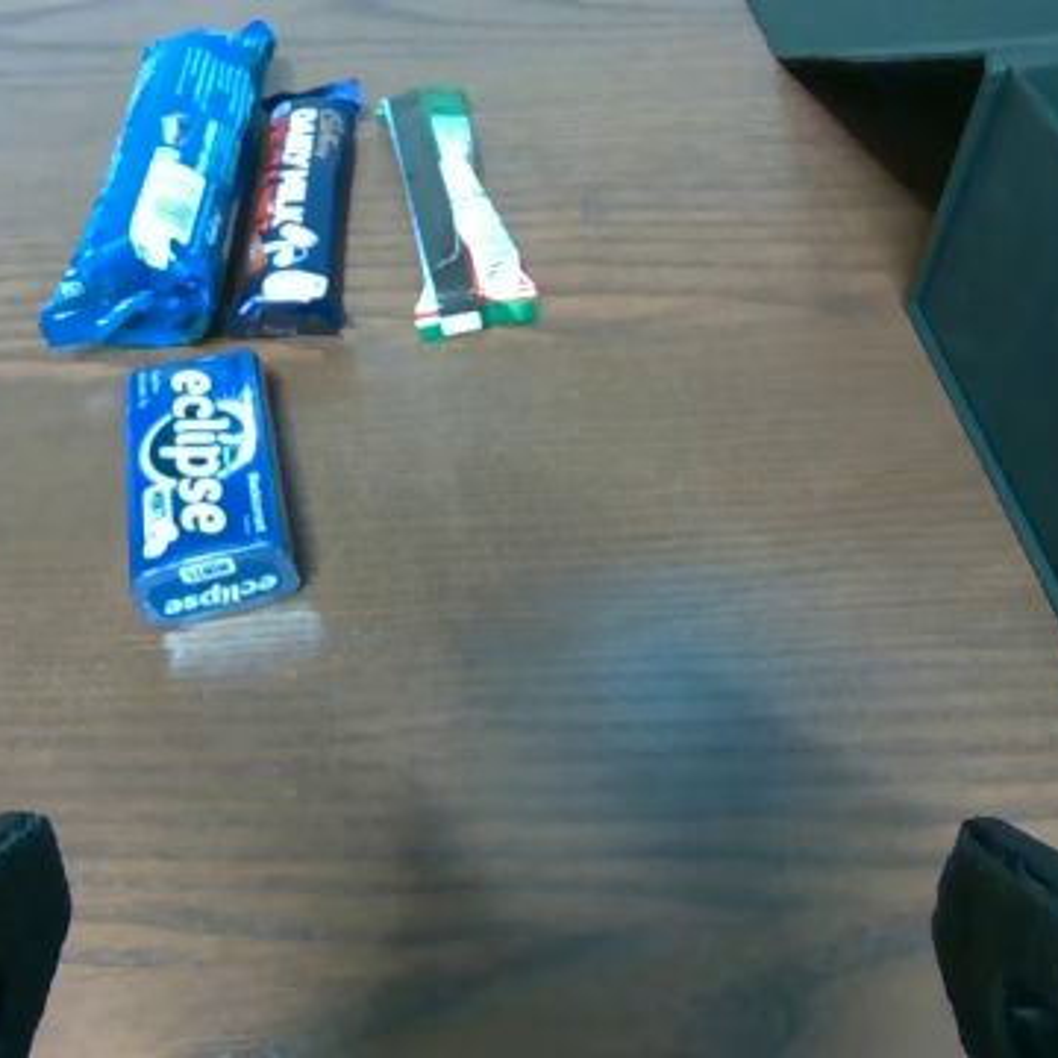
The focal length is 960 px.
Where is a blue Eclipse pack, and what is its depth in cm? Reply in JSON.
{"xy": [213, 556], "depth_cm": 23.4}
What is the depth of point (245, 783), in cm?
22.1
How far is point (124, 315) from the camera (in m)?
0.297
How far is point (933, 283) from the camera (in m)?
0.287
